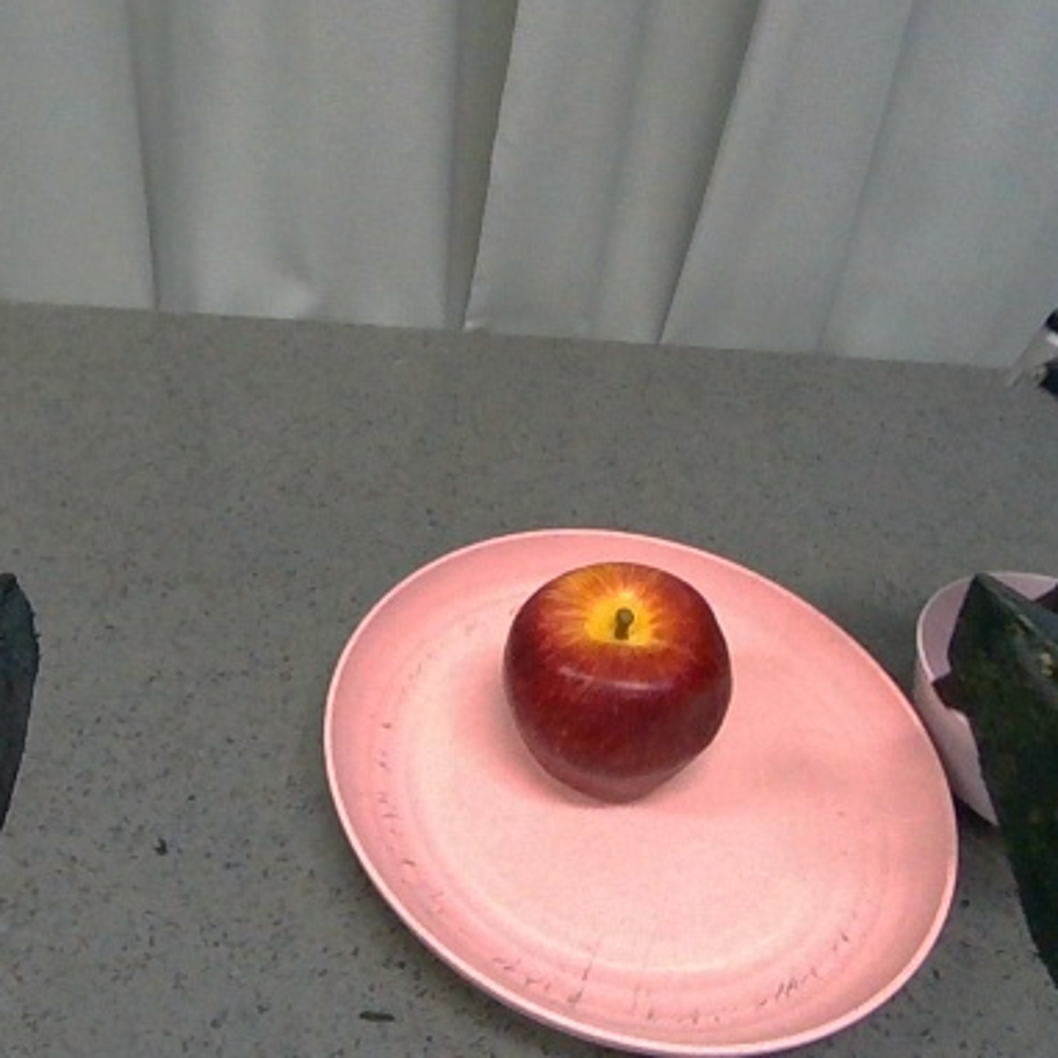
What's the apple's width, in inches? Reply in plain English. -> Maybe 3.1 in.
